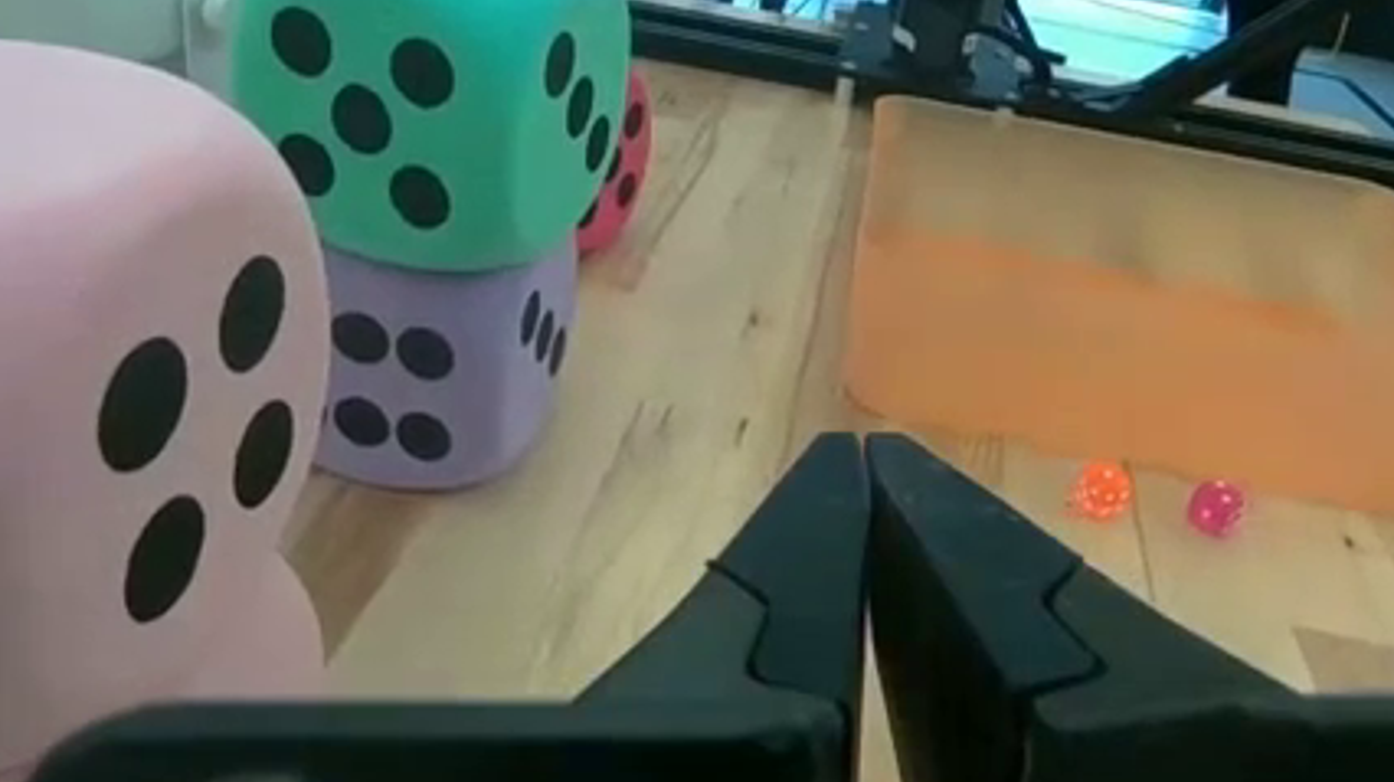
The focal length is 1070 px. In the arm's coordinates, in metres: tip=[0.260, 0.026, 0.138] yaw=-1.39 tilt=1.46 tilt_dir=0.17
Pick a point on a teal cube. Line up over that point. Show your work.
Teal cube: at (430, 34)
Where the gripper would land: below the image
Offset right in the image ≈ -0.091 m
Offset up in the image ≈ 0.154 m
Image right, in the arm's axes = (cos(yaw), sin(yaw)) = (cos(-1.39), sin(-1.39)) = (0.180, -0.984)
Image up, in the arm's axes = (-sin(yaw), cos(yaw)) = (0.984, 0.180)
Move = offset right × image right + offset up × image up = -0.091 × (0.180, -0.984) + 0.154 × (0.984, 0.180) = (0.135, 0.117) m
Goal = tip + move = (0.260, 0.026) + (0.135, 0.117) = (0.395, 0.143) m
Distance to move = √(0.135² + 0.117²) = 0.179 m
Lined up already (within 0.02 m)? 0.179 ≥ 0.02, so no
